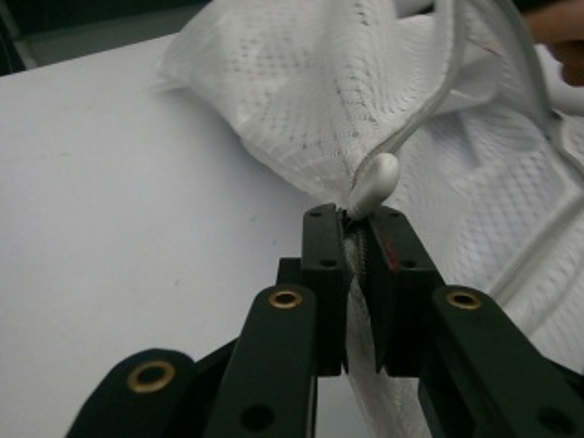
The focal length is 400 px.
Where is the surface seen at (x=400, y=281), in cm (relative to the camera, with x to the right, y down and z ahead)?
(2.2, 1.2, 7.7)

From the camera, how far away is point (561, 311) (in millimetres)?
167

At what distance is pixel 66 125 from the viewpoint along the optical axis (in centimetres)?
30.6

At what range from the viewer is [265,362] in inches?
2.29

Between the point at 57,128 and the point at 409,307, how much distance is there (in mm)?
310

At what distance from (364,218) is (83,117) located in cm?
28.3

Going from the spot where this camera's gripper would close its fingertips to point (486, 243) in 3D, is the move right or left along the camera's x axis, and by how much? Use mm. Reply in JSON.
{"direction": "right", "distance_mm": 84}

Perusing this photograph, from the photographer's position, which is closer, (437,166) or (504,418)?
(504,418)

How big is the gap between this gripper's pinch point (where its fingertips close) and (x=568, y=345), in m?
0.114

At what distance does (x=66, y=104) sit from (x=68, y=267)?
0.632 feet

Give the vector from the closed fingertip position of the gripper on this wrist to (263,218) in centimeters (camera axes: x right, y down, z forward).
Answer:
(-3.0, -0.8, 9.9)

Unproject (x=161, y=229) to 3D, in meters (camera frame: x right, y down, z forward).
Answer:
(-0.069, 0.005, 0.214)

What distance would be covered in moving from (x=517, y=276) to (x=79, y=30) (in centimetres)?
163.2

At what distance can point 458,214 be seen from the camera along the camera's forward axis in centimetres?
21.4

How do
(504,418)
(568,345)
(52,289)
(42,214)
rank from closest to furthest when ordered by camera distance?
(504,418), (568,345), (52,289), (42,214)

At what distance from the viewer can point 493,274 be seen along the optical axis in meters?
0.183

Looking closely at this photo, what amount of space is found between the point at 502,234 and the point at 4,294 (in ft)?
0.797

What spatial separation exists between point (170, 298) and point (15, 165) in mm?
171

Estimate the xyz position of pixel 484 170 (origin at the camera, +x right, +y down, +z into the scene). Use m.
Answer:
(0.118, -0.030, 0.236)

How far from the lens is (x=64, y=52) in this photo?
4.633ft

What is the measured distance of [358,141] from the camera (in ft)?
0.515

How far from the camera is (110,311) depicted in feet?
0.581

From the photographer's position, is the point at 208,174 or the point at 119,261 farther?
the point at 208,174

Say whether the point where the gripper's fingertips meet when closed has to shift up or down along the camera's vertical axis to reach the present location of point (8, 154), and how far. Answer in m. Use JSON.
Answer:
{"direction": "up", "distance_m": 0.052}

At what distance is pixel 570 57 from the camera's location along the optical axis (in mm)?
258

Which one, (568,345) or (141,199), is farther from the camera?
(141,199)

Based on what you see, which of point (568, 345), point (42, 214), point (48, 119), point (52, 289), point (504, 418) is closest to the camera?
point (504, 418)
